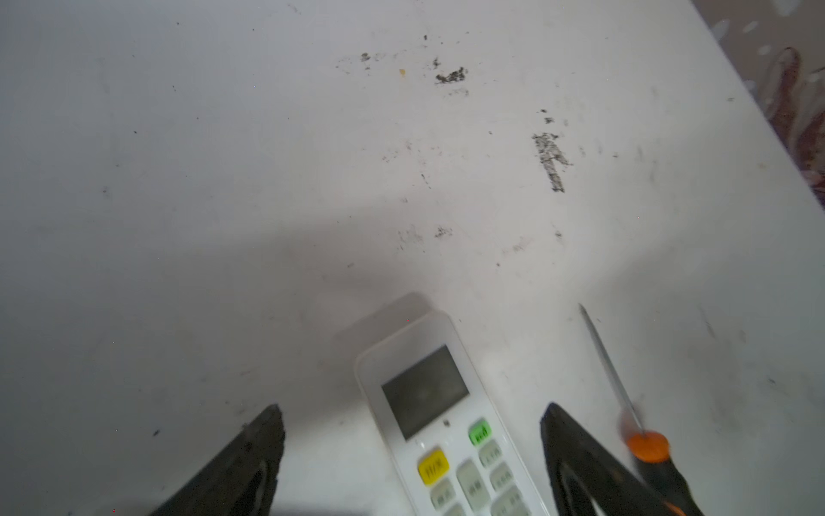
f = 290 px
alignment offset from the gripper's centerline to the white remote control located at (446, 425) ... Right by 0.018 m and down by 0.041 m
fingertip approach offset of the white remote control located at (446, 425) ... 0.025 m
